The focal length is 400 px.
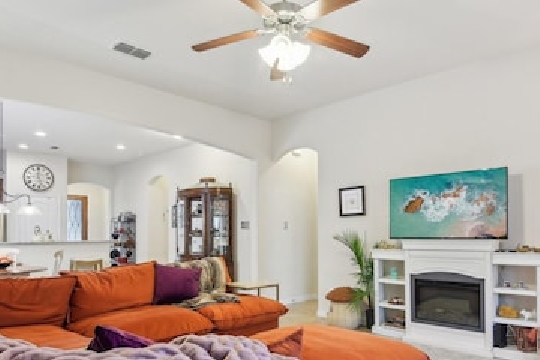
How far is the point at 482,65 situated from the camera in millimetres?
4348

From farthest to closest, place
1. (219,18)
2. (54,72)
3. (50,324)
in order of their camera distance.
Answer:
(54,72) > (219,18) > (50,324)

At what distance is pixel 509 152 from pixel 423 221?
1.06m

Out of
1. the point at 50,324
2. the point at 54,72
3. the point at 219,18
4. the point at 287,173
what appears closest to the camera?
the point at 50,324

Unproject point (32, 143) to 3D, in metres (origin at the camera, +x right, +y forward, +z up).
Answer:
(-4.41, 7.61, 0.64)

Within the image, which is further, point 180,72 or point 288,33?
point 180,72

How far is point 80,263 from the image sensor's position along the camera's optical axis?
598cm

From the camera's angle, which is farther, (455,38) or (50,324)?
(455,38)

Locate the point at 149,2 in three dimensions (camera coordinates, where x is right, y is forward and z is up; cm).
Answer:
(-93, 327, 134)

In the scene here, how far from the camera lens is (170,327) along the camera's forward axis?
2867 millimetres

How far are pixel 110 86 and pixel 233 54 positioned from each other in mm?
1486

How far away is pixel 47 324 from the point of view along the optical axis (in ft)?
9.18

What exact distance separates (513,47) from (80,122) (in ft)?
18.8

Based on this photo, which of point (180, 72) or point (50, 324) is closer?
point (50, 324)

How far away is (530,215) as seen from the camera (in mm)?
3878

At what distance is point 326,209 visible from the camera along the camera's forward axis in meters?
5.66

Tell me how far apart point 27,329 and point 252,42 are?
9.80ft

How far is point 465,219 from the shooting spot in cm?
406

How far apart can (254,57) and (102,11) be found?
4.70 feet

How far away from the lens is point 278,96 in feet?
17.5

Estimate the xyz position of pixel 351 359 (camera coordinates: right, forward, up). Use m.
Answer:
(0.39, 1.84, -0.86)

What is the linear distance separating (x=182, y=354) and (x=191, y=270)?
106 inches

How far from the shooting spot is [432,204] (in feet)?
14.2
